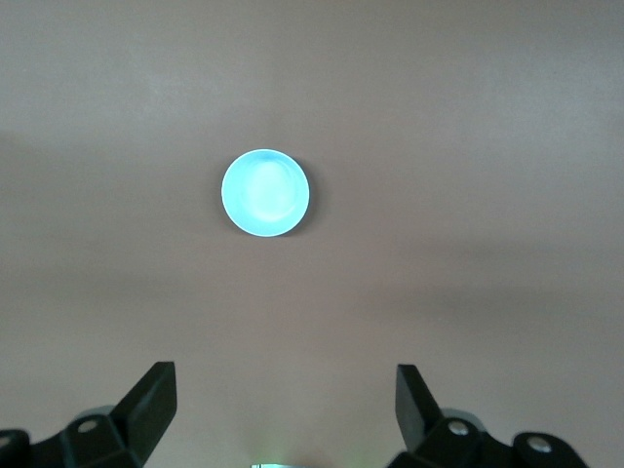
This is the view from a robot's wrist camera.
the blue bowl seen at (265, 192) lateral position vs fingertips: 2.2 in left.
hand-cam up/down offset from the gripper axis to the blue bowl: 3.0 in up.
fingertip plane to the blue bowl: 15.8 in.
